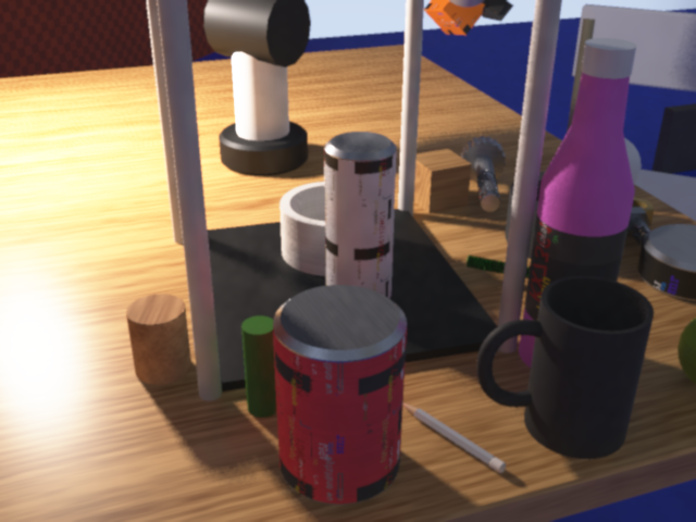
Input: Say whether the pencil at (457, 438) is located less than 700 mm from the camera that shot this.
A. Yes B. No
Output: A.
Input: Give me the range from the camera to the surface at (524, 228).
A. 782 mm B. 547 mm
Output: B.
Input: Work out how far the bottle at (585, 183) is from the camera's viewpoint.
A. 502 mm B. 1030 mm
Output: A.
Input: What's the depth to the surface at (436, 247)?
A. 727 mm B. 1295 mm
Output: A.
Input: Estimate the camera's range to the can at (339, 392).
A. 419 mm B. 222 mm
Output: A.
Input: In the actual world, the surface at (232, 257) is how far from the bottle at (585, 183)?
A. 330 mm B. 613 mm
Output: A.
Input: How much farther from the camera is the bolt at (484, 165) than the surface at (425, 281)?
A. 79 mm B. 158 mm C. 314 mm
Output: B.
